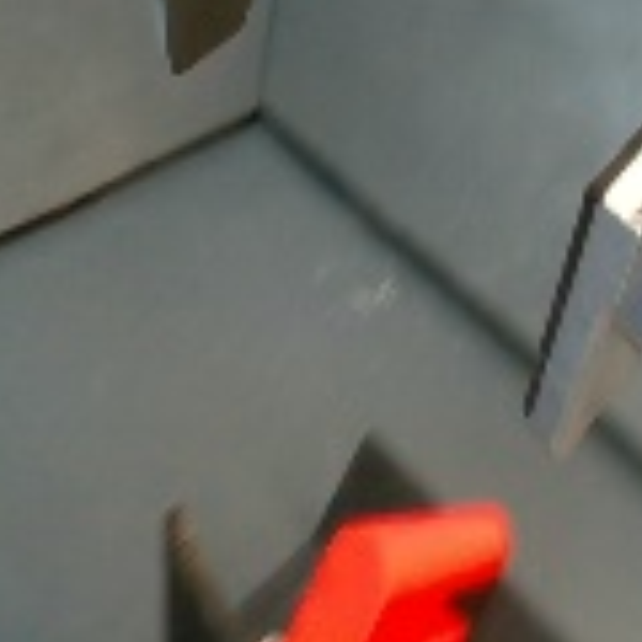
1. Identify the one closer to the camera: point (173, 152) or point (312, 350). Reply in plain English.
Point (312, 350), by the look of it.
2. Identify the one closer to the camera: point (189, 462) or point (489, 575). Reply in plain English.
Point (489, 575), by the look of it.
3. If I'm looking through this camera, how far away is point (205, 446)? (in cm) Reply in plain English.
The depth is 37.4 centimetres.
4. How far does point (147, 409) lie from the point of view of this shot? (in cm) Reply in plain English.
I'd estimate 38.3 centimetres.
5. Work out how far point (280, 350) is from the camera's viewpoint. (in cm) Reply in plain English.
41.7 centimetres, roughly.
